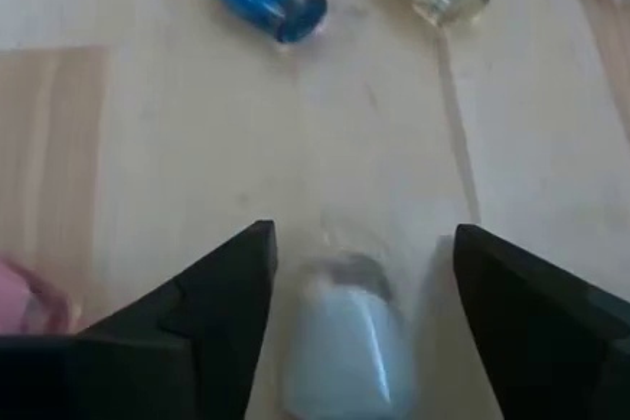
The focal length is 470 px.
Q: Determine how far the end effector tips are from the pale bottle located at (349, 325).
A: 19 mm away.
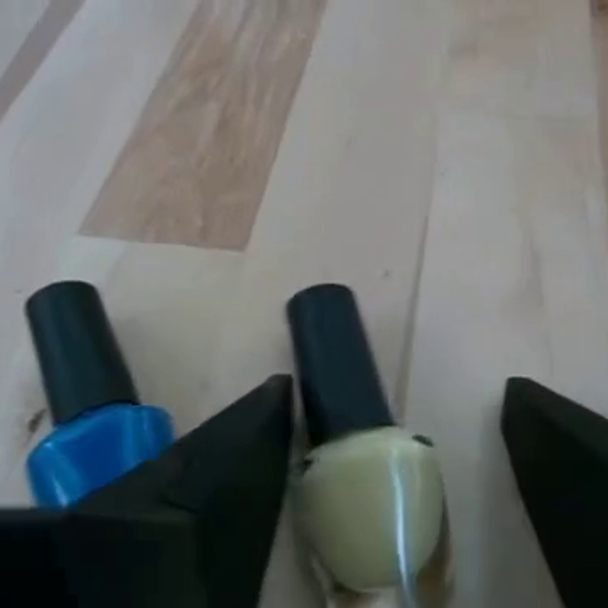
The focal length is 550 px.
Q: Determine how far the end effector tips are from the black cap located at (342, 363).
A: 19 mm away.
